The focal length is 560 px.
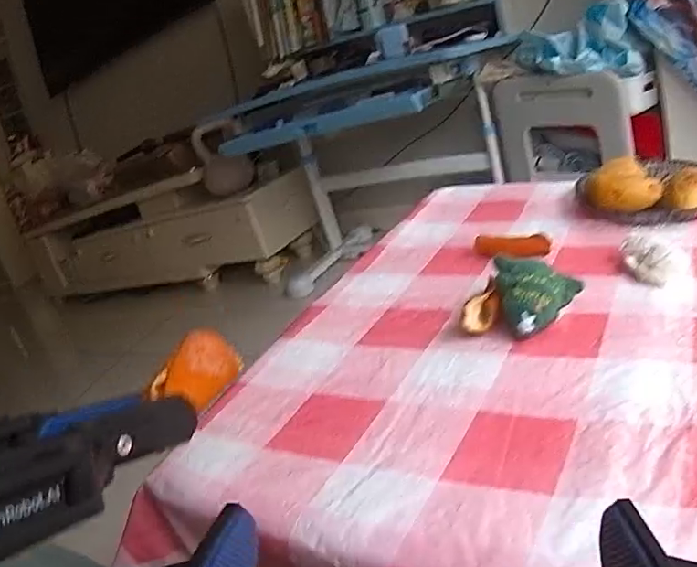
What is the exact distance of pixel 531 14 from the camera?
1.39m

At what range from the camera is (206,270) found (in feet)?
6.34

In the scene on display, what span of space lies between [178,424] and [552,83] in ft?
4.11

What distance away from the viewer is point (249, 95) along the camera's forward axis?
1.98m

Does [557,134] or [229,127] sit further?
[229,127]

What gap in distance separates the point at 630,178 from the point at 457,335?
0.24m

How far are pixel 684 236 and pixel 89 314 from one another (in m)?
2.39

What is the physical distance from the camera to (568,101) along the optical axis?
1195 millimetres

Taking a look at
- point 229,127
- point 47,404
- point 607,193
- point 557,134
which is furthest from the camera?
point 47,404

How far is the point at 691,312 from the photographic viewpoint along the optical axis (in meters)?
0.31

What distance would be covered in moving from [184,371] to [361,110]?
107.7 cm

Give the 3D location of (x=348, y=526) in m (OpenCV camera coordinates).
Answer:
(-0.002, 0.110, 0.240)

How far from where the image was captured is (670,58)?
103.9 centimetres

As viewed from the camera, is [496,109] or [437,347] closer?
[437,347]

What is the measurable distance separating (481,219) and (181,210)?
59.49 inches

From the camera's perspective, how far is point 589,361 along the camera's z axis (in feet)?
0.98

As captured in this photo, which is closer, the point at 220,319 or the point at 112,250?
the point at 220,319

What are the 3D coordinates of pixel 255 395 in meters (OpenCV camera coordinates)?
(-0.064, 0.074, 0.375)

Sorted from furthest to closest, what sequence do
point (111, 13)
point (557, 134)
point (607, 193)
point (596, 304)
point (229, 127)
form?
1. point (111, 13)
2. point (229, 127)
3. point (557, 134)
4. point (607, 193)
5. point (596, 304)

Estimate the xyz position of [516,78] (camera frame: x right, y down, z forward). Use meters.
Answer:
(0.388, -0.511, 1.265)

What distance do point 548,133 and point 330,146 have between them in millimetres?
791

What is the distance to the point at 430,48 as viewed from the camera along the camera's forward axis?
1342 mm

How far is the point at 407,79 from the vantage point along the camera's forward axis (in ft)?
3.90
